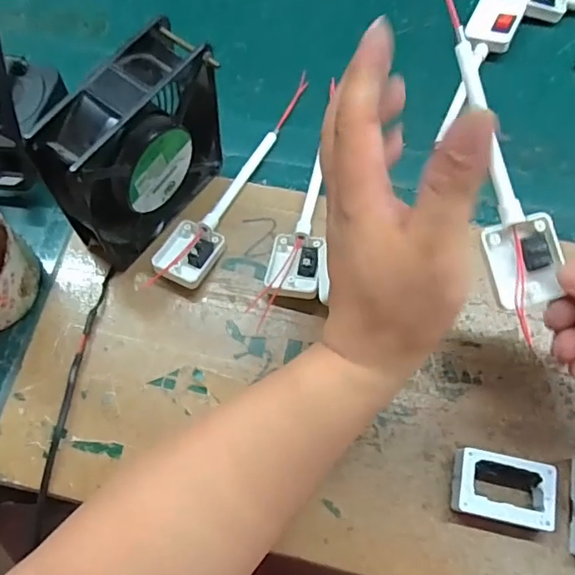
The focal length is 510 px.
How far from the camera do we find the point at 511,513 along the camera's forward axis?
1.030ft

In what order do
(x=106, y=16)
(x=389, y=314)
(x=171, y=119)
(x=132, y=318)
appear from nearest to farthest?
(x=389, y=314) → (x=171, y=119) → (x=132, y=318) → (x=106, y=16)

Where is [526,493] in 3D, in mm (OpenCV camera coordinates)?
(151, 134, 333)

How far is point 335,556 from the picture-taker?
312 mm

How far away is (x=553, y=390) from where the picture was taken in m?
0.36

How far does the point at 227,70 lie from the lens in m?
0.46

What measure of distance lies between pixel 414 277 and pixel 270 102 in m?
0.28

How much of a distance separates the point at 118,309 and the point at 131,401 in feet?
0.23

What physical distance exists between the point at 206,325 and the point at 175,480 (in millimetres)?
135

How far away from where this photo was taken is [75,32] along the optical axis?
46.3 cm

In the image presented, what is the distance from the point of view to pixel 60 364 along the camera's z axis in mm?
344

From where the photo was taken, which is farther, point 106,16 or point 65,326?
point 106,16

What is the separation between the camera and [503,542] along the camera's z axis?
1.051 feet

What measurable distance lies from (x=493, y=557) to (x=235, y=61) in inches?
16.89

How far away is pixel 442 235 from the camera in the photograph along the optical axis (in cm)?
22.9

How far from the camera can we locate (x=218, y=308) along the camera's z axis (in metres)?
0.37

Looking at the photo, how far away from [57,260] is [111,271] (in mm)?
46

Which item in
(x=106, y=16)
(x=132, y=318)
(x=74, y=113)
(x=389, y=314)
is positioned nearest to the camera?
(x=389, y=314)

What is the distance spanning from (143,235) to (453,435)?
0.26m

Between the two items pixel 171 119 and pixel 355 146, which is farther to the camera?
pixel 171 119

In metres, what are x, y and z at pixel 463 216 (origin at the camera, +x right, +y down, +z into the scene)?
(0.072, -0.028, 0.227)

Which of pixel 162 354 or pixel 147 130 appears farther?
pixel 162 354

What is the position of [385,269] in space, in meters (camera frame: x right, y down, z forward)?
(0.042, -0.007, 0.236)
